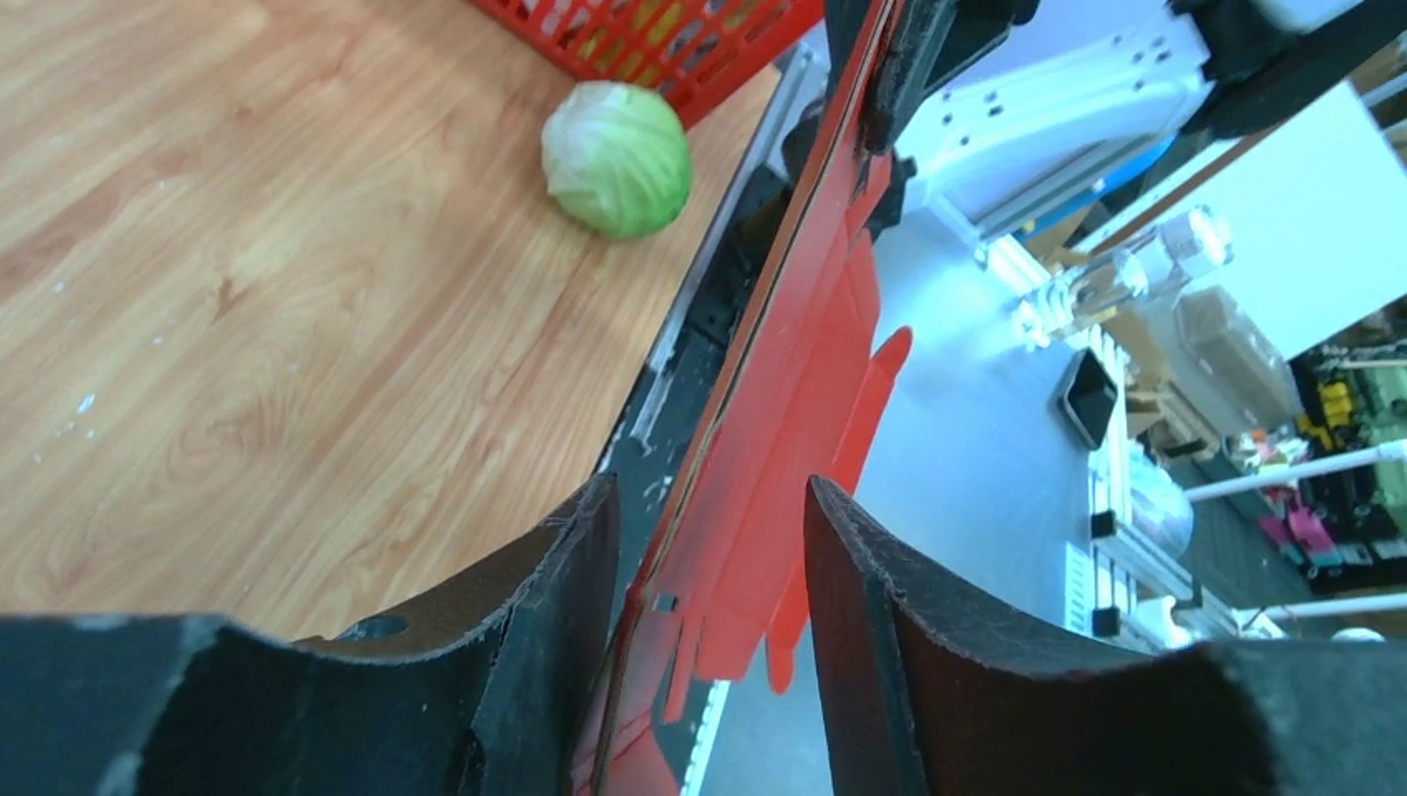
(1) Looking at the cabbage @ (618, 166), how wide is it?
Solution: 0.091 meters
